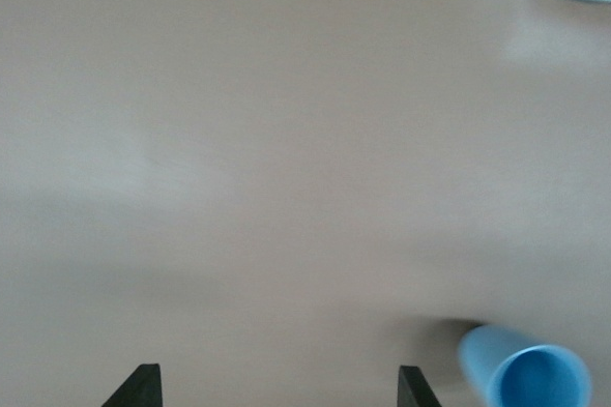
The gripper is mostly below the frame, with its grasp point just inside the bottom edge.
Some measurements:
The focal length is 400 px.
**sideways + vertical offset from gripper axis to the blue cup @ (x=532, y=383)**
Right 22.3 cm, down 9.2 cm

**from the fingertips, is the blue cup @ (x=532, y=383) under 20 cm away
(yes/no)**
No

